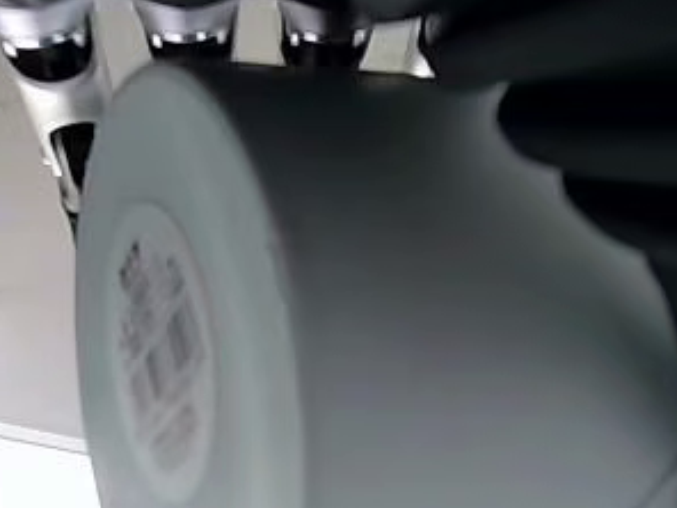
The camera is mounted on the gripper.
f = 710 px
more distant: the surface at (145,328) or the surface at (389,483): surface at (145,328)
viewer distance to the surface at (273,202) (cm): 7.2
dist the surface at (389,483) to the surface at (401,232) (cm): 2.6
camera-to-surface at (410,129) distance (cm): 8.5
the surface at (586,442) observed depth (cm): 7.6
